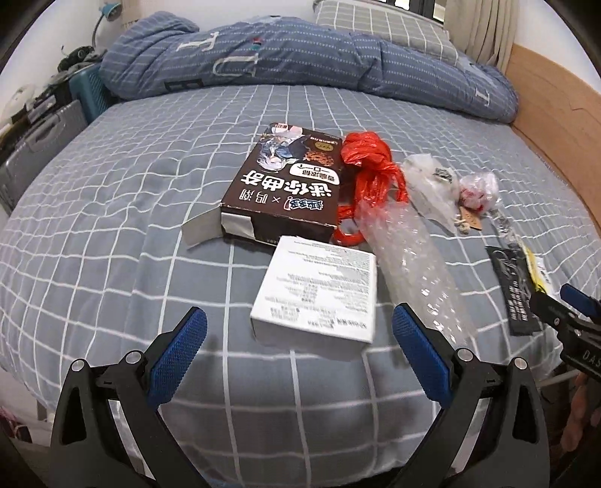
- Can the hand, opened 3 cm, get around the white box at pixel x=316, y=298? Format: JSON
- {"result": false}
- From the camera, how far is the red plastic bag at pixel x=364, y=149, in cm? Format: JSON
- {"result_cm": 21.3}
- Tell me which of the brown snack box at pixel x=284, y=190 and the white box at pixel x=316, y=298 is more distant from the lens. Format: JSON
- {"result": "brown snack box"}
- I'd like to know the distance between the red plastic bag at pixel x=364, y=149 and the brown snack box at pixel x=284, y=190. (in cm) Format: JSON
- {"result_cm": 9.9}
